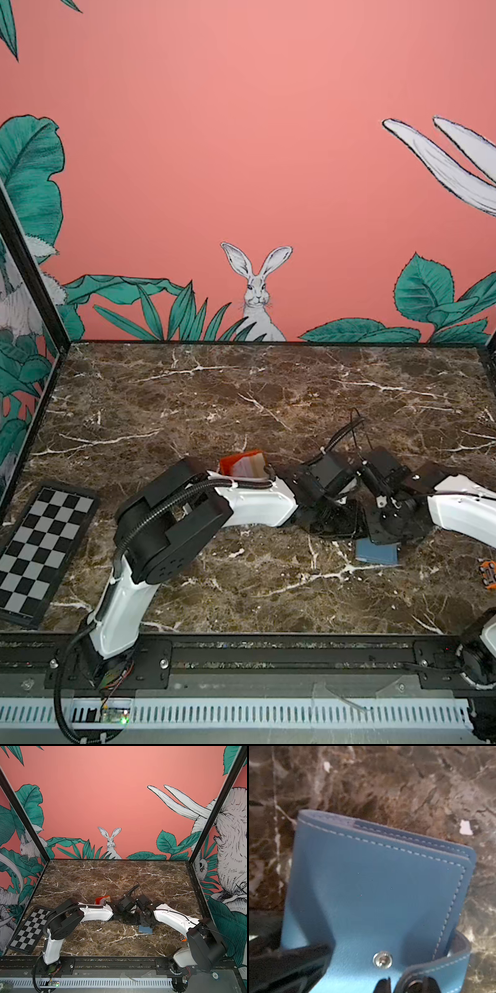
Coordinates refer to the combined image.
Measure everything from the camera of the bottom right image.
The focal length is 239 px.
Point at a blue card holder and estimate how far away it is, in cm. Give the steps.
Pixel: (375, 889)
Endpoints: (282, 926), (470, 947)
Span in the image = √((470 − 282)² + (947 − 926)²) = 189 px
Real span ≈ 8.4 cm
Depth = focal length × real span / span in the image = 239 × 8.4 / 189 = 10.6 cm
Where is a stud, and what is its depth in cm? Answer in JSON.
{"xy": [382, 960], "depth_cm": 10.7}
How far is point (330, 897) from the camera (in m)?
0.097
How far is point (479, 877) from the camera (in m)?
0.120
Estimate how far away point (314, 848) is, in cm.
9.2
